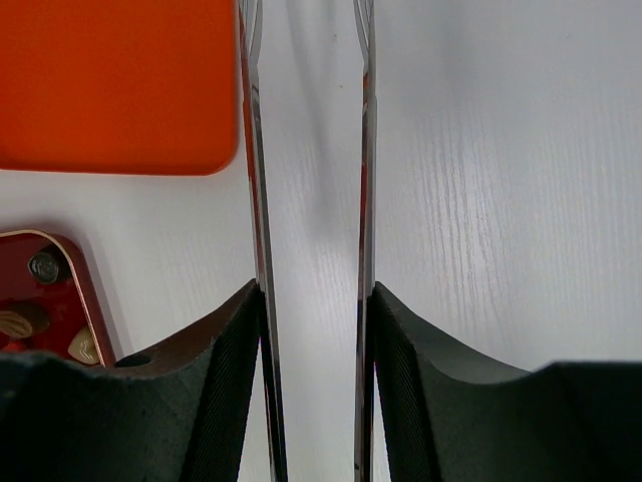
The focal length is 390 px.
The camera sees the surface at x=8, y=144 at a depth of 27.2 cm.
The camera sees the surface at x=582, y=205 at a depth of 24.7 cm.
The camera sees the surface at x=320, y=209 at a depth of 26.4 cm.
